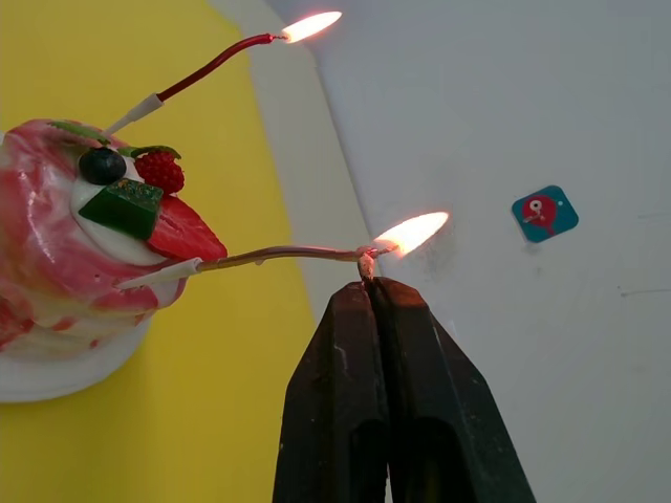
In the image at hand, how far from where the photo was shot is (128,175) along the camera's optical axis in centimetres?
15.5

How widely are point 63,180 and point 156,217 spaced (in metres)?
0.031

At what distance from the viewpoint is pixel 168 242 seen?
0.507 feet

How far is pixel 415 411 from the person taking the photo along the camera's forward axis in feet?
0.197

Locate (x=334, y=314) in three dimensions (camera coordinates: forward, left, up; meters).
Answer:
(0.077, 0.000, -0.012)

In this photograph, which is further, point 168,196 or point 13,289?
point 168,196

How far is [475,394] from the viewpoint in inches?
2.54

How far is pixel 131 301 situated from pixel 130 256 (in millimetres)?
16

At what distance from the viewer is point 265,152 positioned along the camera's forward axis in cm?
48.2

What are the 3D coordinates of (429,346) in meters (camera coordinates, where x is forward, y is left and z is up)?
(0.069, -0.016, -0.016)

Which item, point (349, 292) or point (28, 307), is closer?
point (349, 292)

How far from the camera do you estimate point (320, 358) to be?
0.071 meters

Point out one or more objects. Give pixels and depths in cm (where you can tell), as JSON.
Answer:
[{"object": "short match", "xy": [365, 268], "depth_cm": 9.8}, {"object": "reddish candle", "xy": [204, 71]}, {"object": "golden-brown candle", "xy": [278, 255]}]

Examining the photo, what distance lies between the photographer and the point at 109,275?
0.458 ft

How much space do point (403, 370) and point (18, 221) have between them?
0.125m

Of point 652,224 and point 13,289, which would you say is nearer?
point 13,289

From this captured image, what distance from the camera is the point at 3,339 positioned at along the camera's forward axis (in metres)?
0.155

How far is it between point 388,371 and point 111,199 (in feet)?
0.380
